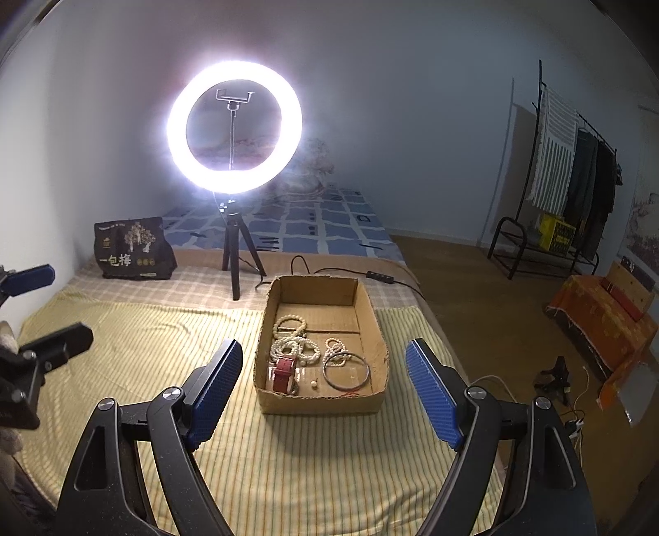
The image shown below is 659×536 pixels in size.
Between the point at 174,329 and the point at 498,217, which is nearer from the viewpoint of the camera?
the point at 174,329

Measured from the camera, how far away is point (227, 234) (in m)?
0.524

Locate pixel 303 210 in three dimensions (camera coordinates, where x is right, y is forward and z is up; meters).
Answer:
(-0.093, 1.120, 0.289)

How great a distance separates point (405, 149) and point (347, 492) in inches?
71.62

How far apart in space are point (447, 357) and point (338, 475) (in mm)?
279

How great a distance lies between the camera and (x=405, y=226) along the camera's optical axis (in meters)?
1.841

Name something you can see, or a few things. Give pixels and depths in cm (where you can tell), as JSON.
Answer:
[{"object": "thin metal bangle", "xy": [346, 371]}, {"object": "tripod", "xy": [235, 256], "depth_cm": 50.4}, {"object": "black printed bag", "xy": [132, 250], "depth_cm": 49.0}, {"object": "red watch", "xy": [284, 373], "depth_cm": 29.4}, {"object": "orange-draped bench", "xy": [601, 313]}, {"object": "open cardboard box", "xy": [381, 342], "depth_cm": 35.6}]

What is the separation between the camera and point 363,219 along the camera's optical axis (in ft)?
3.621

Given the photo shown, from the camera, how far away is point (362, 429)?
0.947 ft

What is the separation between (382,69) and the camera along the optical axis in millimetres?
1238

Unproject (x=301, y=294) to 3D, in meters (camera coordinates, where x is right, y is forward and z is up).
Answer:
(-0.045, 0.496, -0.039)

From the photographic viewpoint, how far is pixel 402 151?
1.552 metres

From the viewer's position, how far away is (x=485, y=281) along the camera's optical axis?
1391 millimetres

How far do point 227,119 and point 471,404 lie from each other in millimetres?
507

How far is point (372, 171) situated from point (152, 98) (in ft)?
4.648

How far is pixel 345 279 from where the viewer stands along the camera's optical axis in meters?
0.490

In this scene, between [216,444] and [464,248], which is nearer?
[216,444]

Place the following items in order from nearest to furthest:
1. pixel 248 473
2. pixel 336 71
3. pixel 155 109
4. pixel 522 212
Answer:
pixel 248 473, pixel 155 109, pixel 336 71, pixel 522 212
